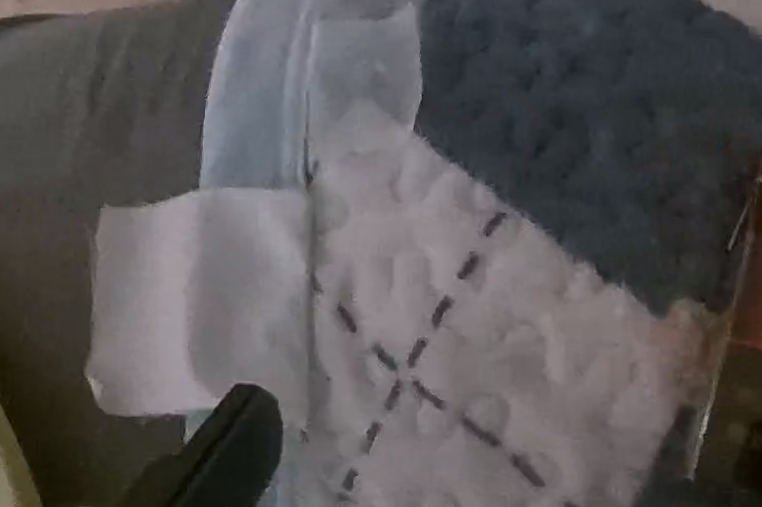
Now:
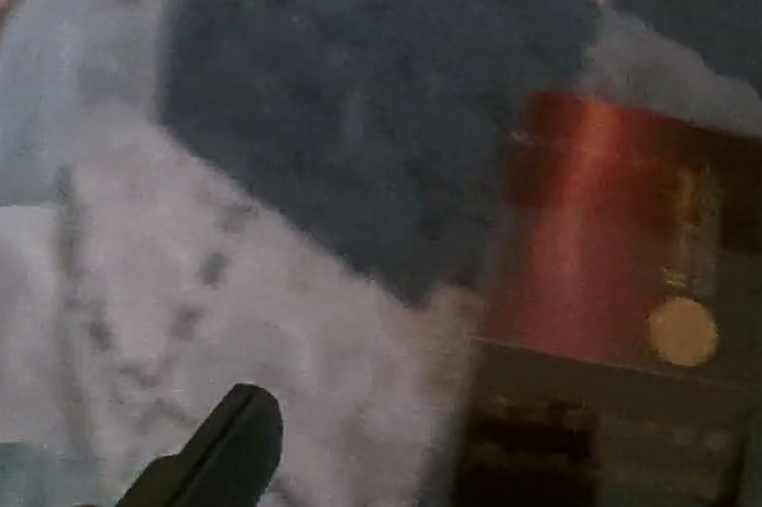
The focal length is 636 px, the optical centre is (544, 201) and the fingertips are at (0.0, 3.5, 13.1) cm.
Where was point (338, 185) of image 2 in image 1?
[589, 205]
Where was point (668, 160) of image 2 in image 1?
out of view
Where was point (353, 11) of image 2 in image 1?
[593, 49]
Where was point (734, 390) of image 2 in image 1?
out of view
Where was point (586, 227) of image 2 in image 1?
out of view
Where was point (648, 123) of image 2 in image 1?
out of view
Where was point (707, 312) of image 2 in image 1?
out of view
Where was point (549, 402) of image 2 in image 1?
out of view
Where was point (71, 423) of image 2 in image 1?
[311, 397]
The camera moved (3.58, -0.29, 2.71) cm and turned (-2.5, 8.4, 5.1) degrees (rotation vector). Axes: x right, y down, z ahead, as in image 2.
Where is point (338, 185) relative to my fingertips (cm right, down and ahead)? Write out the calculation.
In image 1: (589, 205)
Lens distortion: small
With the camera's turn undone = (589, 205) rotated by (2.5, -8.4, -5.1) degrees = (495, 177)
Disparity in x = 495 - 338 = 157 px
Pixels from centre = 495 - 544 = -49 px
Depth = (focal length × move right - pixels from centre × move ahead) / disparity = (636 × 3.58 - (-49) × 2.71) / 157 = (2276.88 - (-132.79)) / 157 = 2409.67 / 157 = 15.3 cm
Right of the camera ≈ -5.2 cm
Down from the camera ≈ -0.4 cm
Offset = (right, down, depth) - fingertips = (-5.2, -0.4, 15.3) - (0.0, 3.5, 13.1) = (-5.2, -3.9, 2.2) cm
Between the fingers? no
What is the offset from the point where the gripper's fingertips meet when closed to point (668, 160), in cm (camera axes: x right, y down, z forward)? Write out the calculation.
In image 1: out of view, so can't triangulate
Depth ≈ 13.2 cm
Right of the camera = (x - centre x) × depth / focal length = (668 - 544) × 13.2 / 636 = 2.6 cm
Down from the camera = (y - centre y) × depth / focal length = (160 - 201) × 13.2 / 636 = -0.9 cm
Offset = (right, down, depth) - fingertips = (2.6, -0.9, 13.2) - (0.0, 3.5, 13.1) = (2.6, -4.4, 0.1) cm
Between the fingers? no
